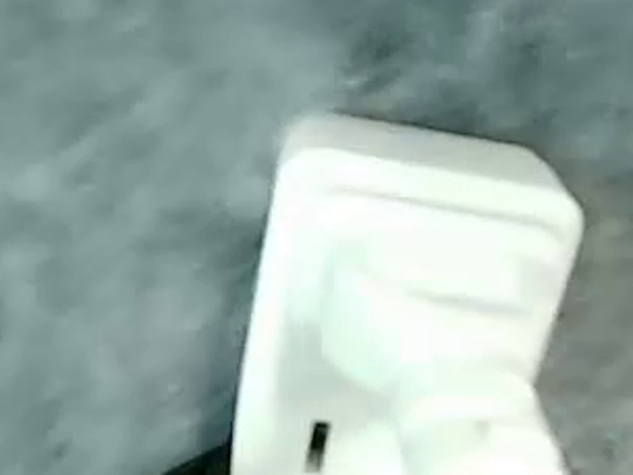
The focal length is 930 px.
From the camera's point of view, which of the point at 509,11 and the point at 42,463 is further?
the point at 42,463

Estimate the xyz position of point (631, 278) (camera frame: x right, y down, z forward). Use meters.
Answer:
(0.036, 0.005, 0.108)

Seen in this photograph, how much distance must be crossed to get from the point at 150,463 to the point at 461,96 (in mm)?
59

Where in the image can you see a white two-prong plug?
(468,434)

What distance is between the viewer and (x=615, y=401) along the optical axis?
0.11 meters

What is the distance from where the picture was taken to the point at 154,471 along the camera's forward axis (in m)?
0.12

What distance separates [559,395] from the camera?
0.372 feet

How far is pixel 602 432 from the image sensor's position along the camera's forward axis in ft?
0.38

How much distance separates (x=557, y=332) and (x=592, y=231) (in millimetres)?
13

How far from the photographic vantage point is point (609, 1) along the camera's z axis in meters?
0.10

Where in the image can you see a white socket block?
(395, 310)

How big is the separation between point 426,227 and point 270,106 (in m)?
0.02

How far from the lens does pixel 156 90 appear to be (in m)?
0.10

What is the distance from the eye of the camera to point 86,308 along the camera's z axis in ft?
0.36

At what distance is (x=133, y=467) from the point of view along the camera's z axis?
0.12 meters

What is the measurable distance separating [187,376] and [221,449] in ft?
0.04

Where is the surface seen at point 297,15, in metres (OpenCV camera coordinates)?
(-0.002, -0.023, 0.099)
